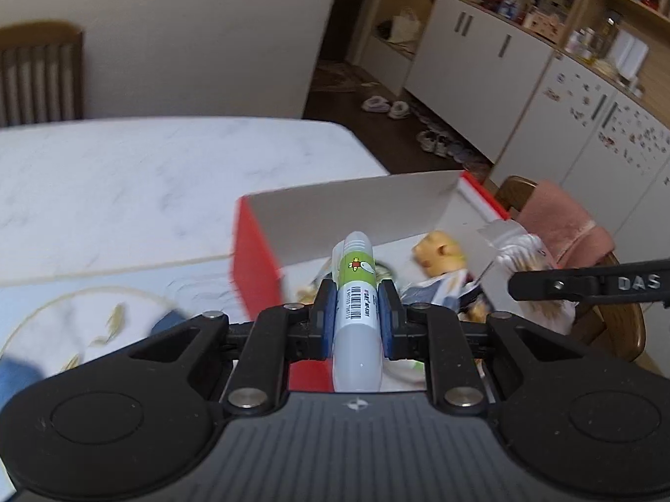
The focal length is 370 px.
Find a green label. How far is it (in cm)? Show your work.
Pixel: (355, 267)
Edges: (339, 269), (374, 269)
Size in pixels = 374 - 339 = 35 px
True size ~ 1.5 cm
Depth = focal length * true size / size in pixels = 370 * 1.5 / 35 = 15.9 cm
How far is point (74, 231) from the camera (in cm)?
32.2
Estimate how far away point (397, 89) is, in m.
2.790
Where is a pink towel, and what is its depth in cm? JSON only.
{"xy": [570, 233], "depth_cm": 61.4}
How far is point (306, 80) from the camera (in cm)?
139.6
